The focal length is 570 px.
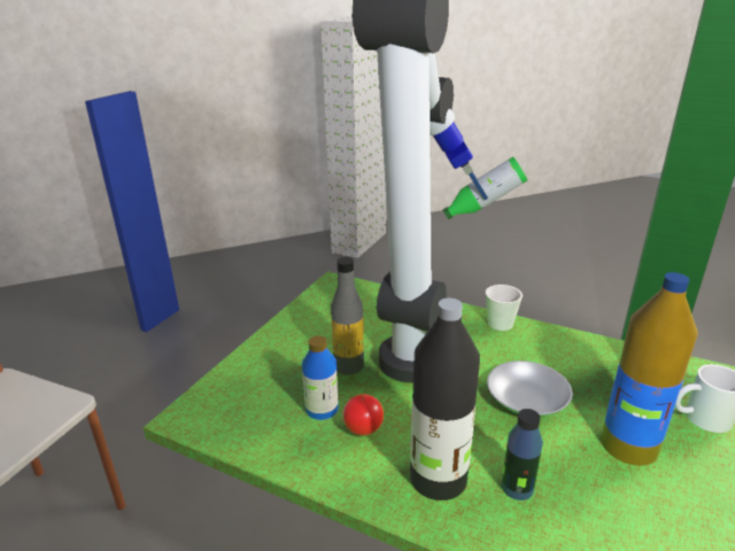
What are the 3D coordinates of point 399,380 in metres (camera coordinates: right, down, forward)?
(0.059, 0.198, 1.064)

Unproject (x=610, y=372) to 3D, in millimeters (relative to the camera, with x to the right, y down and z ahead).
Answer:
(466, 186, 1086)

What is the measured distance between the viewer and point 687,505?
0.817 meters

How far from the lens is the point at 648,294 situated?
7.082 feet

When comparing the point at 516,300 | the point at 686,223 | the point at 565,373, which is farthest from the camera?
the point at 686,223

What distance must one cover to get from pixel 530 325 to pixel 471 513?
52.3 centimetres

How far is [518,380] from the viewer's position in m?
1.057

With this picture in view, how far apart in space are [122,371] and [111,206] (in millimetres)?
741

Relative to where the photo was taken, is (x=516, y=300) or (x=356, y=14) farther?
(x=516, y=300)

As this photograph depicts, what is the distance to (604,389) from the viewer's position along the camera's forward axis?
104.2 cm

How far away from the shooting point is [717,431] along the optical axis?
0.942m

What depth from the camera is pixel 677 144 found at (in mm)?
1895

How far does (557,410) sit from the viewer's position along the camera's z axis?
949 millimetres

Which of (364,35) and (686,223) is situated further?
(686,223)

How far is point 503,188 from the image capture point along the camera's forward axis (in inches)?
52.56

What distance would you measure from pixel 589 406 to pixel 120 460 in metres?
1.752

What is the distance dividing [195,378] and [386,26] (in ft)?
6.838
